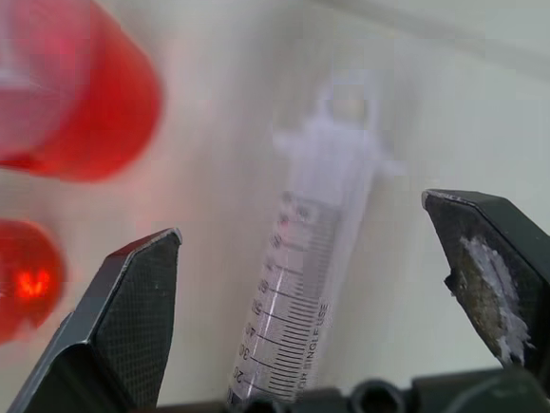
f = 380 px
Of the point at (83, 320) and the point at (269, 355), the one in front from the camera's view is the point at (83, 320).
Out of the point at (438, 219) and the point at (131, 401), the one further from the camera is the point at (438, 219).
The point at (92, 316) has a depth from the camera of 63 millimeters.
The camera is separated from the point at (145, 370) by 71 millimeters.
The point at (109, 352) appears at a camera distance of 62 millimeters.
